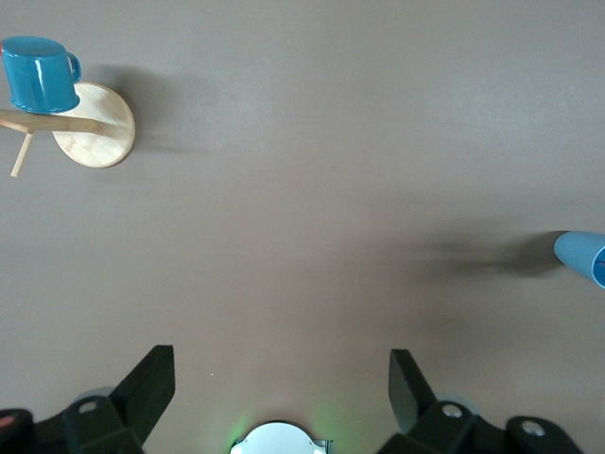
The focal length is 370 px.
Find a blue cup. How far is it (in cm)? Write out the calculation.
Location: (43, 71)
Edges: (39, 37), (44, 114)
Span in the image = sqrt((44 - 39)^2 + (114 - 37)^2) = 77 px
Actual span: about 9.0 cm
Depth = focal length * actual span / span in the image = 370 * 9.0 / 77 = 43.2 cm
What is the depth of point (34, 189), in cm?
61.5
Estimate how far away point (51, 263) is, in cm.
64.5
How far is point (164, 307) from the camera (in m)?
0.662
